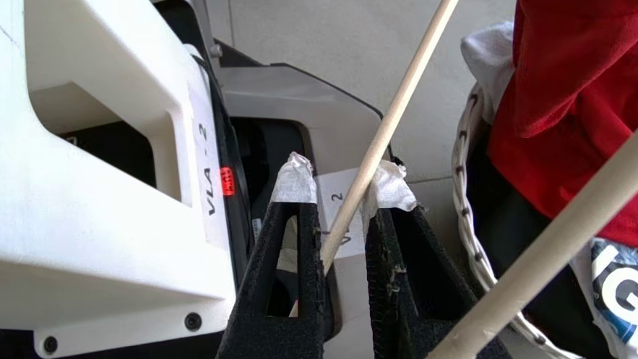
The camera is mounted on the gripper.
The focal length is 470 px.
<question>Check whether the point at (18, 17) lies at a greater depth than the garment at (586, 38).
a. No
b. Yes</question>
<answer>a.</answer>
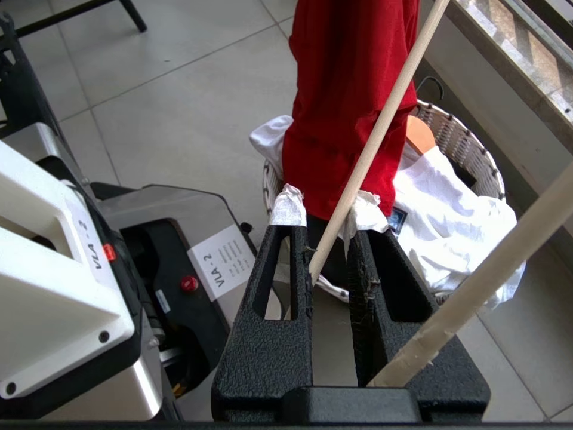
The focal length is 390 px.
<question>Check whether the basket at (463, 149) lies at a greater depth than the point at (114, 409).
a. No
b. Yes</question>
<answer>b.</answer>
